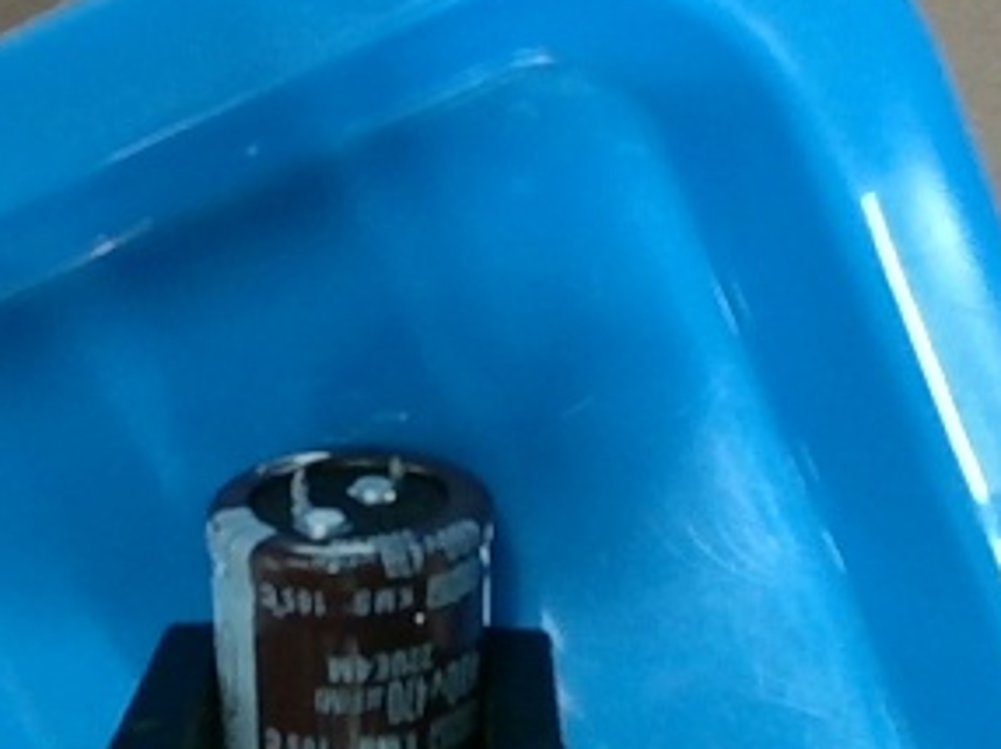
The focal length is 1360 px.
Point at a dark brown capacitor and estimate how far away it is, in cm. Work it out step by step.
Pixel: (355, 691)
Opposite edges: (222, 703), (481, 703)
Span in pixels = 481 − 222 = 259 px
Physical span ≈ 2.7 cm
Distance from the camera = focal length × physical span / span in pixels = 1360 × 2.7 / 259 = 14.2 cm
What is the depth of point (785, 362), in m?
0.15
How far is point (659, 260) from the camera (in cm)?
15.0
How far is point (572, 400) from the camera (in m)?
0.15
